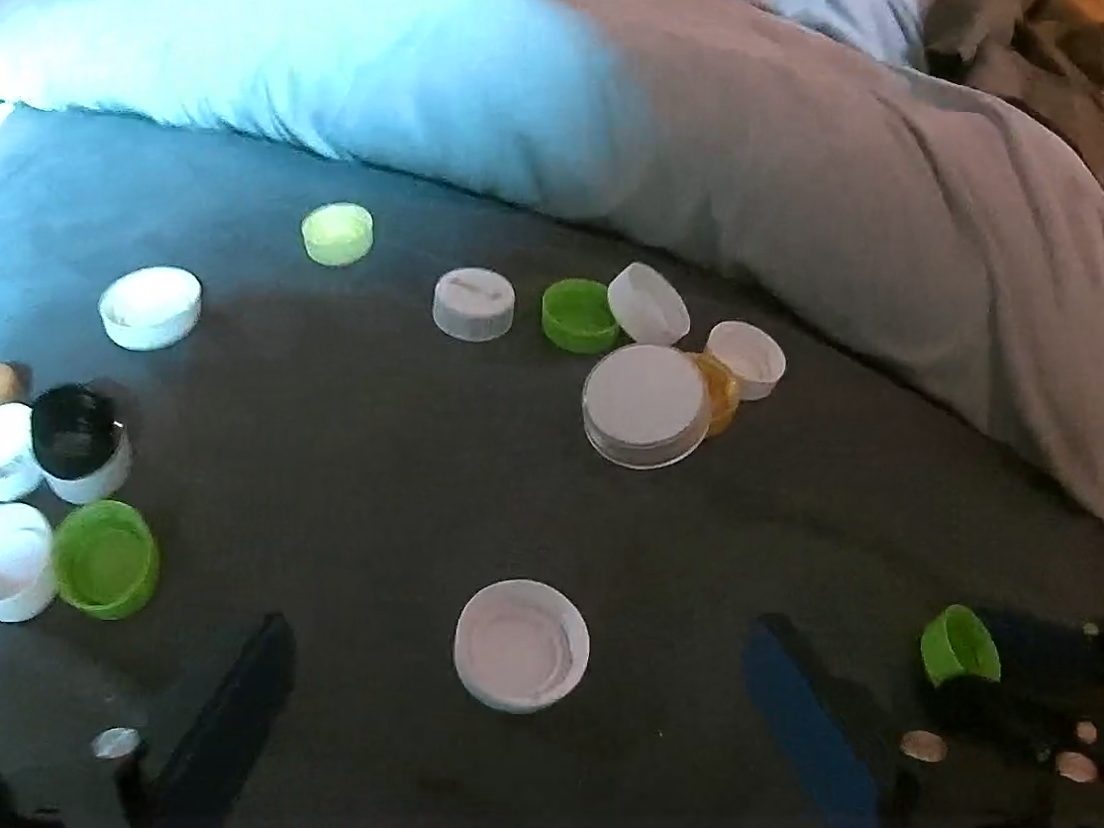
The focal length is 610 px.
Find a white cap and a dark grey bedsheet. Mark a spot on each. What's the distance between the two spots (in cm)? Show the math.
White cap: at (522, 645), depth ~ 12.9 cm
Dark grey bedsheet: at (379, 803), depth ~ 10.8 cm
Gap in the image plane ~ 4.2 cm
Depth gap = 12.9 - 10.8 = 2.1 cm
Total distance = sqrt(gap in the image plane**2 + depth gap**2) = sqrt(4.2**2 + 2.1**2) = 4.7 cm
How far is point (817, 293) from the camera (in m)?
0.22
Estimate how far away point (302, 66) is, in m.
0.26
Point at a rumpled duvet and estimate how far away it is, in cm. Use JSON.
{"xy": [627, 90], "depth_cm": 21.7}
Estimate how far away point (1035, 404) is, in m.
0.19
